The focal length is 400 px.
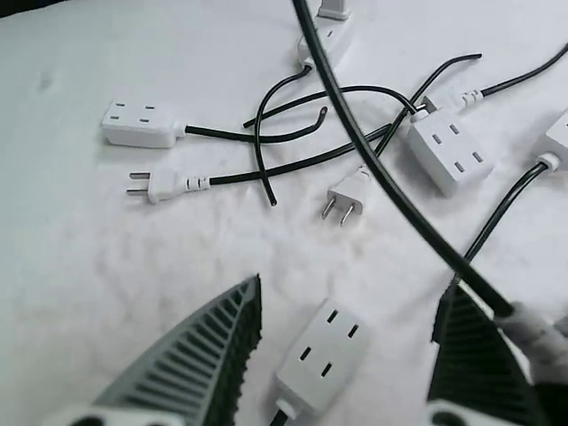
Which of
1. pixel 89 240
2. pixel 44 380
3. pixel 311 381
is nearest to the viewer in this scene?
pixel 311 381

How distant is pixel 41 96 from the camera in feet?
1.08

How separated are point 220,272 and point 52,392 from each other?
10.5 cm

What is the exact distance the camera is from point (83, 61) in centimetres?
34.6

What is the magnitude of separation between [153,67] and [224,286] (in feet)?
0.67

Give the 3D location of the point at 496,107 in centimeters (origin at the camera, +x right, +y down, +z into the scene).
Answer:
(14.1, -7.0, 26.9)

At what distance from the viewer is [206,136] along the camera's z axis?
28.7 centimetres

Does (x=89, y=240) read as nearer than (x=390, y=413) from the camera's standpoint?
No

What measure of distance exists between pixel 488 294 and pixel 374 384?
0.12 m

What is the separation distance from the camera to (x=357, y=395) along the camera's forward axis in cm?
19.2

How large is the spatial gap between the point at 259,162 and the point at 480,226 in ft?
0.45

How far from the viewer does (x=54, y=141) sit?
0.990 ft

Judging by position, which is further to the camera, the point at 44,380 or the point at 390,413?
the point at 44,380

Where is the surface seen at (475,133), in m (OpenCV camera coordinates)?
(0.123, -0.051, 0.261)

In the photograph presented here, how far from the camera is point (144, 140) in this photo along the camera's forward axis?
0.916ft

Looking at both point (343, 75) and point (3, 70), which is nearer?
point (343, 75)

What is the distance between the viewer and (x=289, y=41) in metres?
0.33

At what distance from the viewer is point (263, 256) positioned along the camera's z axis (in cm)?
23.5

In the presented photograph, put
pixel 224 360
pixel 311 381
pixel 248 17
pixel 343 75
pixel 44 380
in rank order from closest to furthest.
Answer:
pixel 224 360 < pixel 311 381 < pixel 44 380 < pixel 343 75 < pixel 248 17

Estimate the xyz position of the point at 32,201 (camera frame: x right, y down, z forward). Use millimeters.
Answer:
(-173, -8, 275)

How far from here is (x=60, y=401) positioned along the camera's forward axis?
206mm

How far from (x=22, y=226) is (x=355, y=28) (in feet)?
0.94
